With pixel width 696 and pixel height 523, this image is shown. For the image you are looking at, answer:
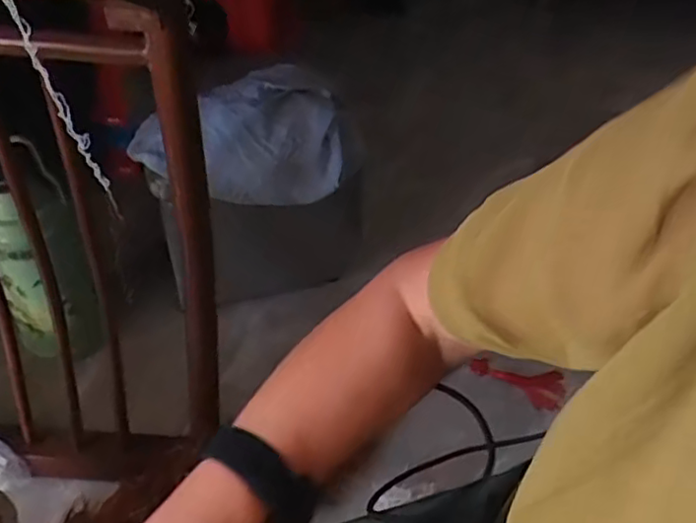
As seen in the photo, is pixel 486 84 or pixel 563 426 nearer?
pixel 563 426

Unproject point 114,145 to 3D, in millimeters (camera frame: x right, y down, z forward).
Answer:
(-384, -191, 1053)

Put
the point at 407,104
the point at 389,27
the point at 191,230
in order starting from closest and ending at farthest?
the point at 191,230
the point at 389,27
the point at 407,104

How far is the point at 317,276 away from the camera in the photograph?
104.6cm

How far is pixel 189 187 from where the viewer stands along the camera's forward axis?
0.63m

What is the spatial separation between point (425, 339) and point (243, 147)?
498mm

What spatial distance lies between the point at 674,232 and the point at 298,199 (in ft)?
2.12

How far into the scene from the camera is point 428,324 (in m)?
0.36

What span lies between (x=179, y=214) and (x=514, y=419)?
0.48m

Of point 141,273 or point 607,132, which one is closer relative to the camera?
point 607,132

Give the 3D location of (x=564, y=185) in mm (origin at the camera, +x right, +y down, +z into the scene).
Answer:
(98, -34, 288)

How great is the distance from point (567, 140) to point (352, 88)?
1.879ft

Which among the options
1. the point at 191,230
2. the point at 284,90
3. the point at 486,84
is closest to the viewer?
the point at 191,230

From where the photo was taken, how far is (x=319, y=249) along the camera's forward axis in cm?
101.5

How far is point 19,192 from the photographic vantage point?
25.10 inches

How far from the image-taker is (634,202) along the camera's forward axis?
25.2 centimetres

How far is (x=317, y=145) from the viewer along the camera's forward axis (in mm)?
813

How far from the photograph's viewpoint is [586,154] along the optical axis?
278 millimetres

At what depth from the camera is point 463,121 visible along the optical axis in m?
1.50

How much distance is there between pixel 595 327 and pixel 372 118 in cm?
135.0

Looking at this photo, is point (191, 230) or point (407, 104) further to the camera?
point (407, 104)

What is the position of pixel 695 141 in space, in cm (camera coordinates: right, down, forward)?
(12.2, -4.2, 22.4)

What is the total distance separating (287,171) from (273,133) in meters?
0.05
